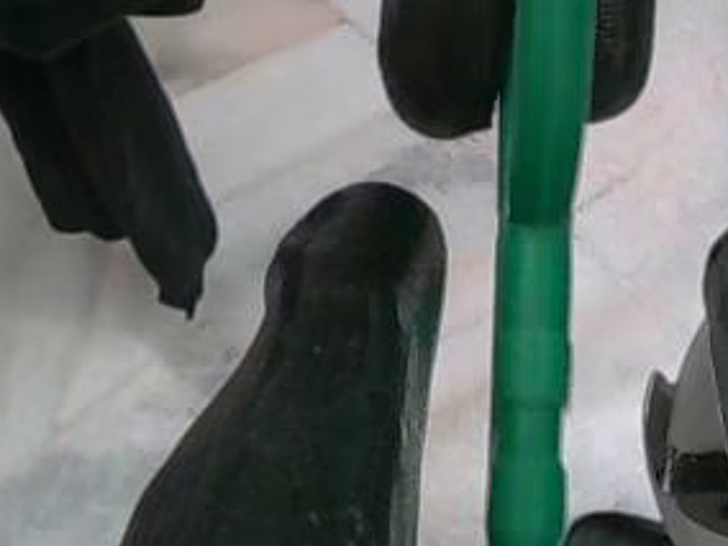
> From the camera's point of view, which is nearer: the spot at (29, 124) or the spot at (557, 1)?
I'd say the spot at (557, 1).
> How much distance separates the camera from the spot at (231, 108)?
Approximately 0.959 metres.
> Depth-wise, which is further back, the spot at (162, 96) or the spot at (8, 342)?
That would be the spot at (8, 342).
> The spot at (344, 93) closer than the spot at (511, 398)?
no
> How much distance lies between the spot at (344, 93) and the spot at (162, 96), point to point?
My estimate is 0.274 metres.
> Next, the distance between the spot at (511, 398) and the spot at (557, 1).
The distance is about 0.034 metres.
